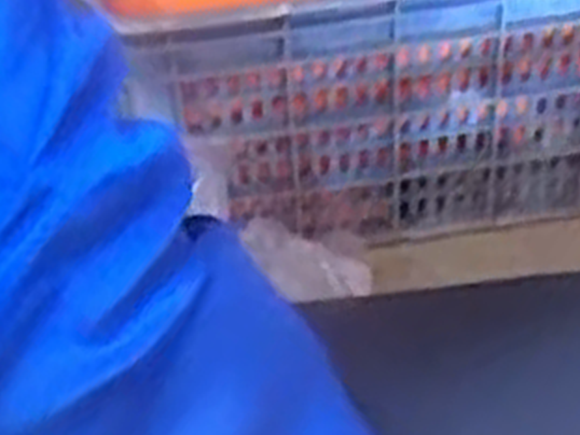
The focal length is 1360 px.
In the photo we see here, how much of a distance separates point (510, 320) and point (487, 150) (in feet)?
2.183

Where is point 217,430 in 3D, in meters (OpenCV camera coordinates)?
(-0.019, 0.057, 0.370)

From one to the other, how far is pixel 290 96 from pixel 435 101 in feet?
0.397

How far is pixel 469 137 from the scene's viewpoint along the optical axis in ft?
3.635

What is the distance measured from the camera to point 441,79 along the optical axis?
3.467 feet

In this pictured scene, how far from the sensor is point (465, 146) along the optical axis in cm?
111.3

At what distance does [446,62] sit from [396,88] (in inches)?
1.75

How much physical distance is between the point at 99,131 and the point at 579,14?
0.695m

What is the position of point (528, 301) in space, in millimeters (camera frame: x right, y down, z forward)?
(83, 29, 472)

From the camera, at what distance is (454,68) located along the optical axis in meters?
1.054

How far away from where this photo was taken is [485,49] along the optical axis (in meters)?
1.049

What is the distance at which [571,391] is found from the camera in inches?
17.58

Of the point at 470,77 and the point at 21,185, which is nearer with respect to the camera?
the point at 21,185

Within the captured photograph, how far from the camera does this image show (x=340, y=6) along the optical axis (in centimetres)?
99.0

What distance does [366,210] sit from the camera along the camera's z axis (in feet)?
3.727

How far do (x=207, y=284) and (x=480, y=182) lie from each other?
0.770m

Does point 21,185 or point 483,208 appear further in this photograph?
point 483,208

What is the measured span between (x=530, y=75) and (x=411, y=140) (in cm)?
11.0

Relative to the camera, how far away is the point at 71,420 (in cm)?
36.8

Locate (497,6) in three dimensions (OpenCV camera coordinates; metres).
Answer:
(0.156, -0.159, 1.009)
